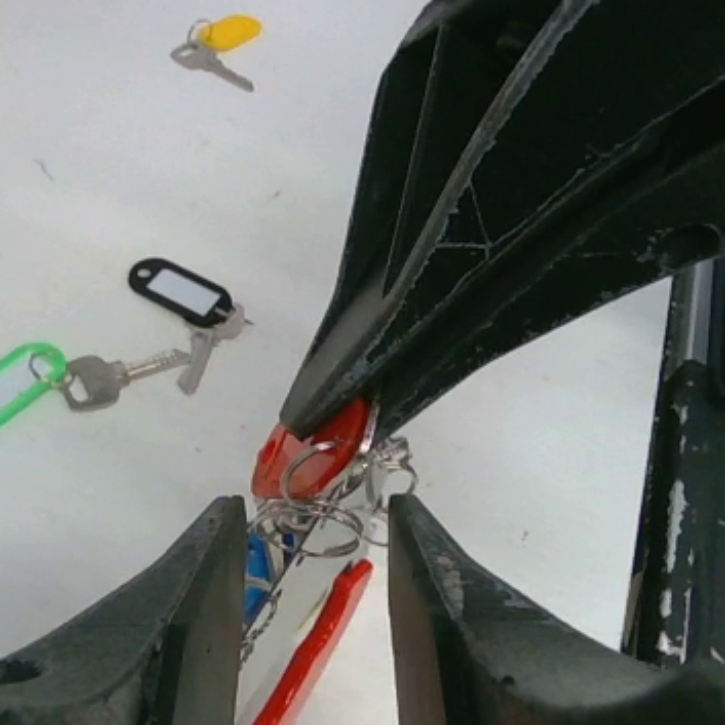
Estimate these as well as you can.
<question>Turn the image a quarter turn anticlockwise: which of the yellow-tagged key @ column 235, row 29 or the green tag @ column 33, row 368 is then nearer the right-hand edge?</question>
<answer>The green tag</answer>
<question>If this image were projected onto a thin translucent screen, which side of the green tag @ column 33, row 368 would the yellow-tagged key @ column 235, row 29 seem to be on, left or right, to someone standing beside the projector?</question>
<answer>Right</answer>
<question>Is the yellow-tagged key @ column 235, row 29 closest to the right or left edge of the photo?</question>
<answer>Left</answer>
